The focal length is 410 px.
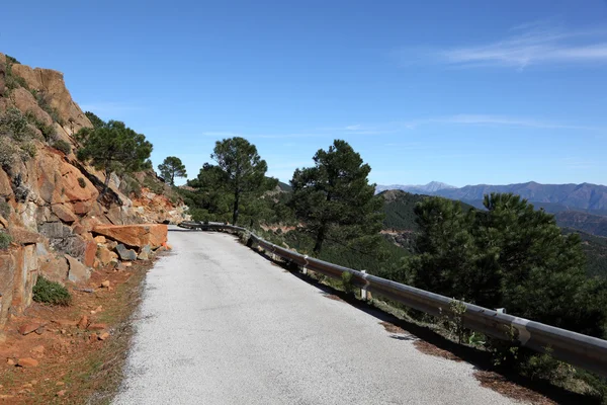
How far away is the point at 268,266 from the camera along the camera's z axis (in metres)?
15.4

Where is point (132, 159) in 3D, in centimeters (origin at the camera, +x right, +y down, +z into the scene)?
(-927, -232, 2234)

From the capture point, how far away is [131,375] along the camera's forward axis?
534 cm

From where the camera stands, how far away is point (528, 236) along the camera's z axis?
17062mm

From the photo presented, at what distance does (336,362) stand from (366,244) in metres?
22.3

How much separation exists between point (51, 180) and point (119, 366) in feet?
31.7

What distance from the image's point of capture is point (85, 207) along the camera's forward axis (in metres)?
14.9

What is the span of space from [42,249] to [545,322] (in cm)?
1267

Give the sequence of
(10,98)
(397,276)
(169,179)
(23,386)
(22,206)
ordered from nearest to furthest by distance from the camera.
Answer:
(23,386) < (22,206) < (10,98) < (397,276) < (169,179)

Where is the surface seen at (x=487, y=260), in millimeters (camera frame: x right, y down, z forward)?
(7219, 2287, 16250)

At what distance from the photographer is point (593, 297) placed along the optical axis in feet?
34.0

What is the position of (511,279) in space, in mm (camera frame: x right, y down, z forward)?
(8378, 3119, 16656)

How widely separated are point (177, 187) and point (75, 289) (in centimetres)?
5878

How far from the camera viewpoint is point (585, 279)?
1336 cm

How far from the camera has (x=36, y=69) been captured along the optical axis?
30.1 meters

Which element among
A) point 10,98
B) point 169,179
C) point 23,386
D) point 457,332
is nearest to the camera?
point 23,386

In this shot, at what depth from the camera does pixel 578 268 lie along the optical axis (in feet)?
57.5

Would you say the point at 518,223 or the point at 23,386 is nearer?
the point at 23,386

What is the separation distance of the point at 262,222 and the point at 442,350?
120ft

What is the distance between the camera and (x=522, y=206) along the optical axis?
1952 centimetres

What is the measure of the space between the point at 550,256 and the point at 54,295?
58.4 feet
